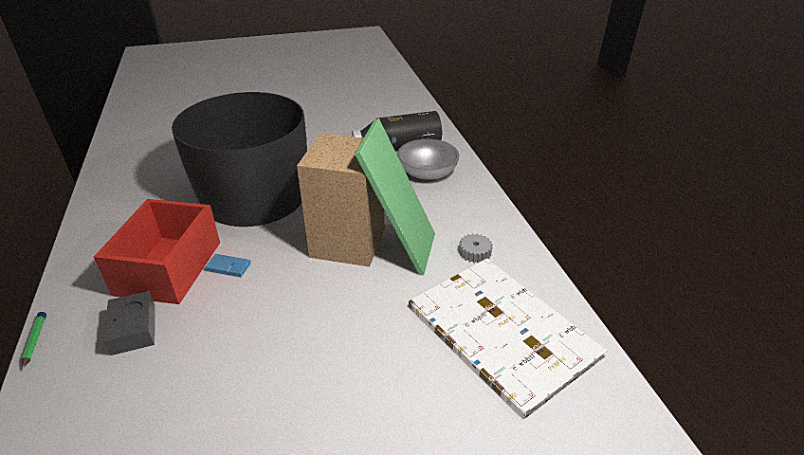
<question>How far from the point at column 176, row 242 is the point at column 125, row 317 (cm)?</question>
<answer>17.3</answer>
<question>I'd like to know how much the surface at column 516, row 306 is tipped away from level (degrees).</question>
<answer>0</answer>
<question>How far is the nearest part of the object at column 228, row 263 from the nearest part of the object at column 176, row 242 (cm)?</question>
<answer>0.6</answer>
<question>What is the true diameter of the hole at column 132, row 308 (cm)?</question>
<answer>2.5</answer>
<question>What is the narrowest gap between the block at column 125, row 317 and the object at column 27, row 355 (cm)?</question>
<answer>8.2</answer>
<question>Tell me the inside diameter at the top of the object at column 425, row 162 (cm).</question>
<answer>10.1</answer>
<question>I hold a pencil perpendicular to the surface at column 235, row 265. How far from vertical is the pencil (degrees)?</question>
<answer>0</answer>
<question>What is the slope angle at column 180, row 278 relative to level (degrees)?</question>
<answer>90</answer>
